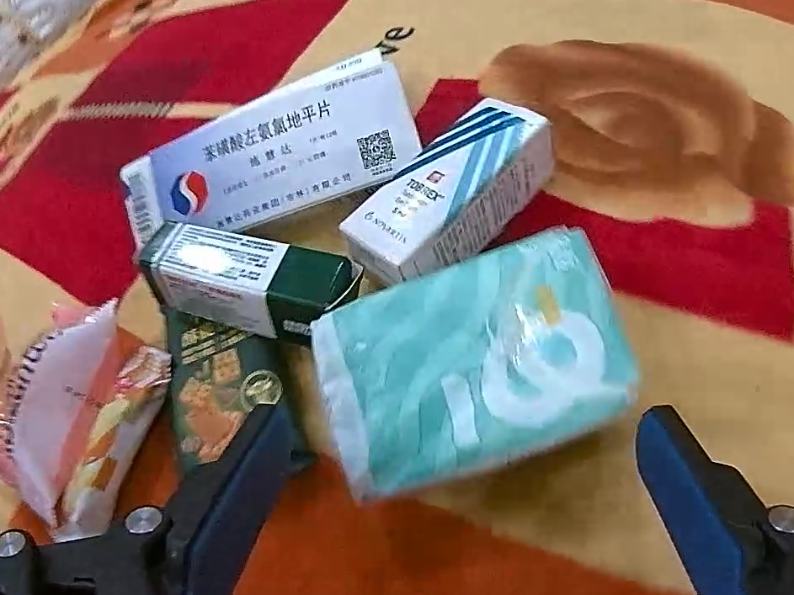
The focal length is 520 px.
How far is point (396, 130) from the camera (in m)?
0.184
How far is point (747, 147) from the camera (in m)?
0.175
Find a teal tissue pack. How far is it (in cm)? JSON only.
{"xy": [477, 353], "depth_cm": 12.5}
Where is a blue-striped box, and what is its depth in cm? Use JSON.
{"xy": [452, 193], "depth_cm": 15.2}
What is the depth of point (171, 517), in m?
0.073
